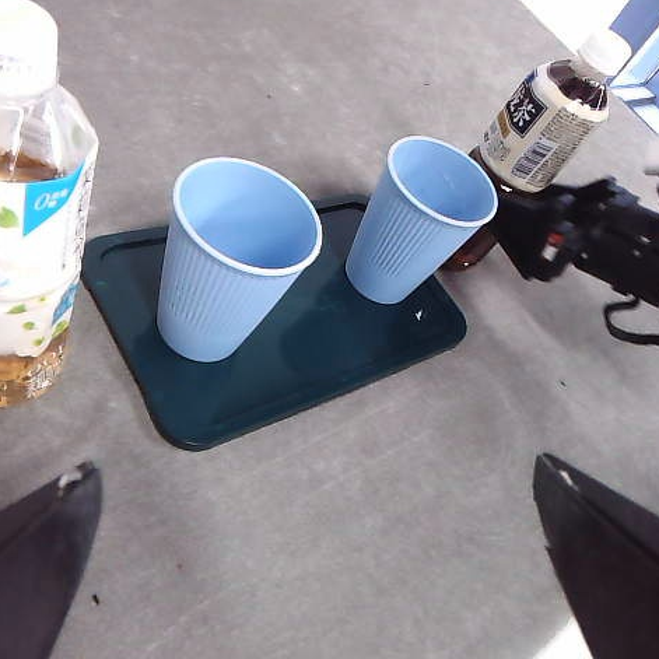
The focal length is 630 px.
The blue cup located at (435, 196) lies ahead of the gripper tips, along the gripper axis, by 38.2 cm.
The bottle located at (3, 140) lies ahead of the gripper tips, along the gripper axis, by 12.3 cm.
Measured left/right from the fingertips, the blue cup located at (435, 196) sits 8.7 cm to the right.
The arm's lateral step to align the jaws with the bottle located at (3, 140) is 11.0 cm to the left.
